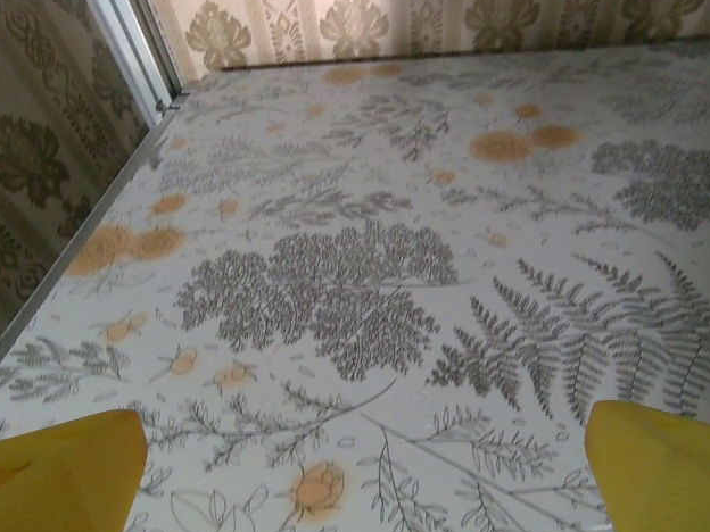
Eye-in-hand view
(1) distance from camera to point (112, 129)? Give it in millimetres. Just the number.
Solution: 431
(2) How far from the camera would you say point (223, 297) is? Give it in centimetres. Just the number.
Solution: 24.7
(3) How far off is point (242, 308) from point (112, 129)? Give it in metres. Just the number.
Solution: 0.305
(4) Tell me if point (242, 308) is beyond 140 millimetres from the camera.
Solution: Yes.
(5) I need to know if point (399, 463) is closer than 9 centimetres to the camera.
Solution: No.
